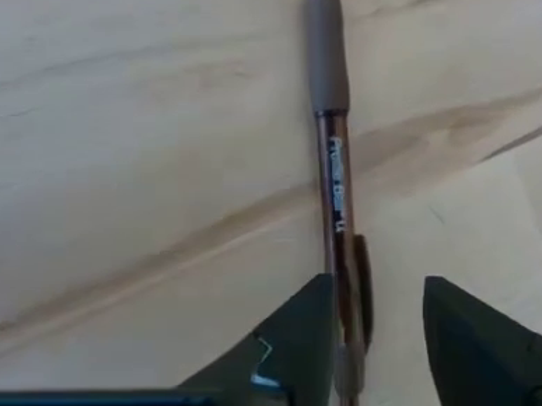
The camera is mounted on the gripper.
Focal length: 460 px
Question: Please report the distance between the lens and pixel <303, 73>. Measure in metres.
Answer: approximately 0.139 metres

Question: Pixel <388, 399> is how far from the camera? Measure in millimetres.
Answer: approximately 144 millimetres

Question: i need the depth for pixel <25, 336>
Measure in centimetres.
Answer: approximately 13.2 centimetres

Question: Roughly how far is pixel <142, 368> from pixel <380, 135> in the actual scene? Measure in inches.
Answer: approximately 3.9 inches

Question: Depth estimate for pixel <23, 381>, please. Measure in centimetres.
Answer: approximately 13.2 centimetres

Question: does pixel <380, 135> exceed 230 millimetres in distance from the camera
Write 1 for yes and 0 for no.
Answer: 0

